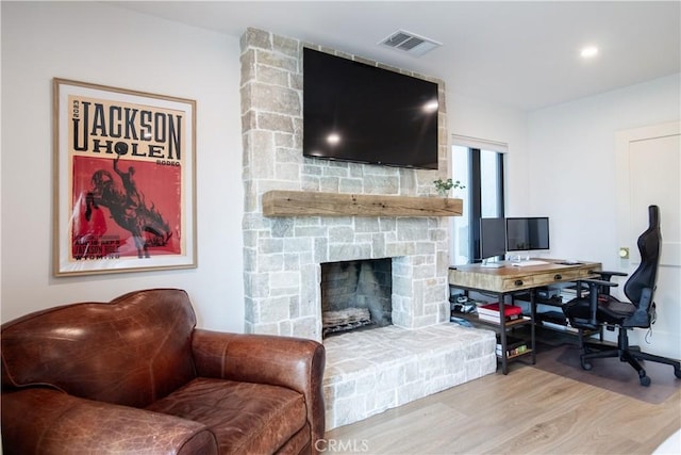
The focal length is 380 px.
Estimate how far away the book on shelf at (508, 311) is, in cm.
321.9
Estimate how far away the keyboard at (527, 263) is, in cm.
371.7
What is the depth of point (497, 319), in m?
3.188
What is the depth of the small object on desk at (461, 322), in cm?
336.7
